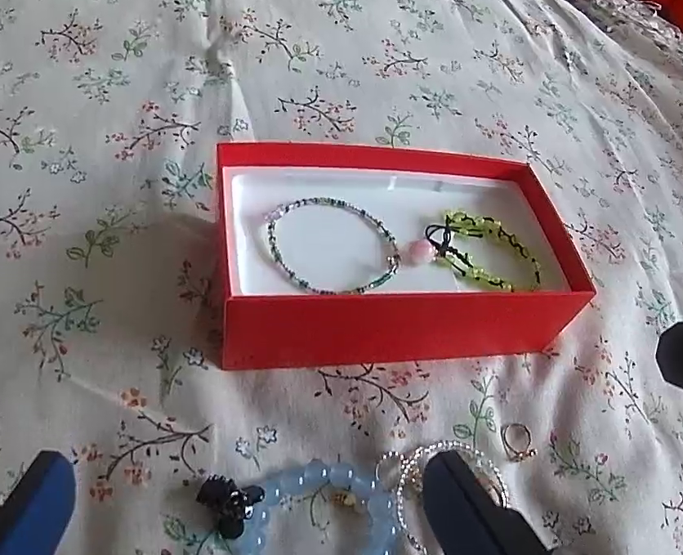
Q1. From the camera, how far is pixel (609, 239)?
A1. 33.9 cm

